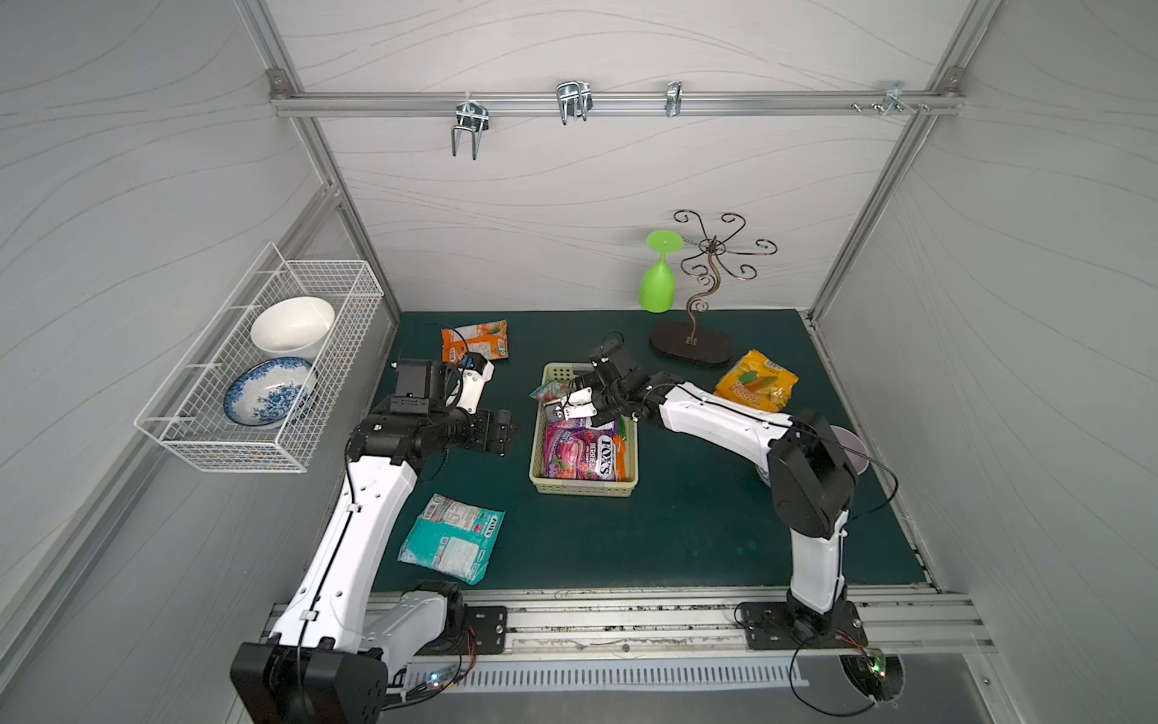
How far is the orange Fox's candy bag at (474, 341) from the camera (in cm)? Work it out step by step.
Edges: (440, 344), (507, 338)
Actual span ≈ 17.5 cm
Apparent span = √((507 - 440)² + (344 - 338)²) = 67 px
Focal length ≈ 440 px
Distance from the camera = focal length × actual span / apparent span = 440 × 17.5 / 67 = 114.9 cm
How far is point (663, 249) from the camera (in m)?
0.918
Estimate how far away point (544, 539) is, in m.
0.870
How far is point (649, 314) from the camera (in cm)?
100.6
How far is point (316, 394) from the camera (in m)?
0.630
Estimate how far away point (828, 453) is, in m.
0.522
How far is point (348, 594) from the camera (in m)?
0.403
